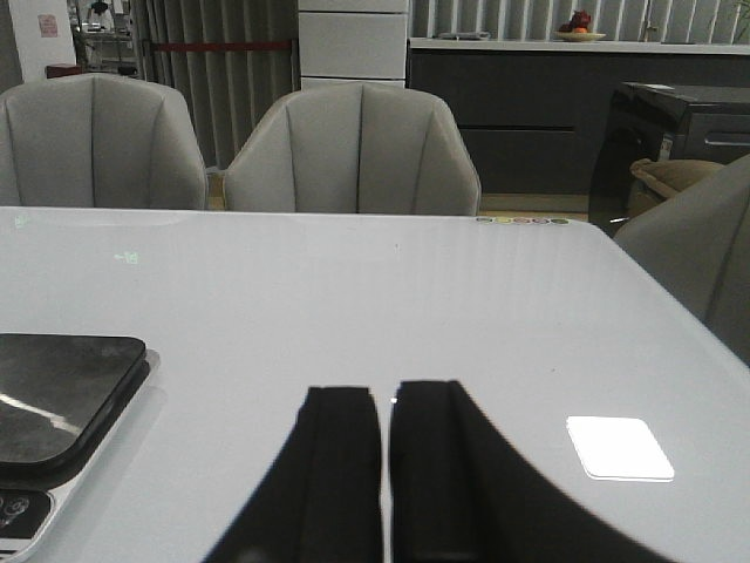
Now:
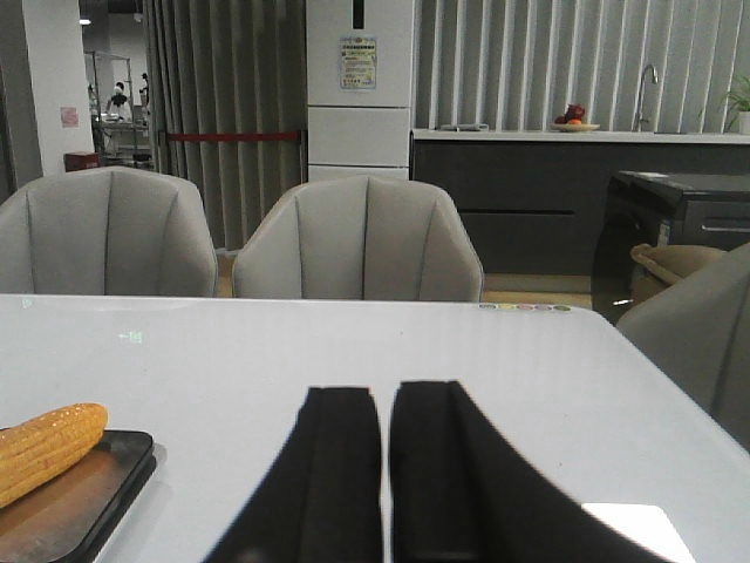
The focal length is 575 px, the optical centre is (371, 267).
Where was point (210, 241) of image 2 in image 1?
[199, 152]
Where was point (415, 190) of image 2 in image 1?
[411, 99]
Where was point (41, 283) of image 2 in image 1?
[27, 196]
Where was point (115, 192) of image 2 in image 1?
[97, 100]
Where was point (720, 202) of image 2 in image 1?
[725, 114]
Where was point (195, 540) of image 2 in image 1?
[191, 440]
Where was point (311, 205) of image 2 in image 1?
[302, 115]
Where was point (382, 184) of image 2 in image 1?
[377, 92]
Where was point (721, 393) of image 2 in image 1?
[714, 304]
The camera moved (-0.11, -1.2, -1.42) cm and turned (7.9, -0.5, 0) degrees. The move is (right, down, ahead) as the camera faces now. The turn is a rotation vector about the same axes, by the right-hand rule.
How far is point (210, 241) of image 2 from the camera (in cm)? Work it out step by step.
Same point in image 1: (199, 152)
Lens distortion: small
Corrected for the turn = (199, 152) rotated by (-7.9, 0.5, 0) degrees = (207, 233)
Shift in y = 233 - 241 = -8 px, too small to triangulate
Depth ≈ 112.5 cm
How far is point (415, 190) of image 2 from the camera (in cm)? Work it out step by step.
Same point in image 1: (411, 99)
Lens distortion: small
Corrected for the turn = (411, 99) rotated by (-7.9, 0.5, 0) degrees = (415, 182)
Shift in y = 182 - 190 = -8 px, too small to triangulate
Depth ≈ 118.1 cm
